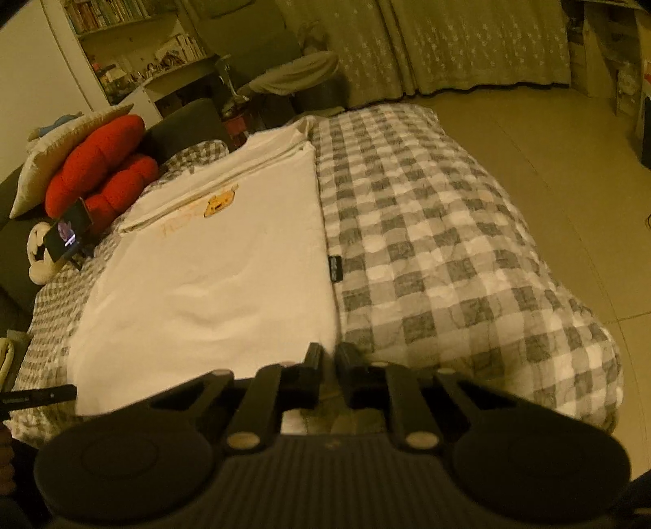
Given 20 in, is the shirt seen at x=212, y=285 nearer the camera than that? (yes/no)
yes
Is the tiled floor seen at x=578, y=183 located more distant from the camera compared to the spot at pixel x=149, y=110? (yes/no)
no
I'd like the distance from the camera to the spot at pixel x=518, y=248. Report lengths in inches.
7.5 in
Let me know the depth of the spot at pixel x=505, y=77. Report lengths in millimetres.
1382 mm
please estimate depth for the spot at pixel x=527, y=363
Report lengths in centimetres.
14.0 cm
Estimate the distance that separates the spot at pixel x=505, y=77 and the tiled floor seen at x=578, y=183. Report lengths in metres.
1.172 m
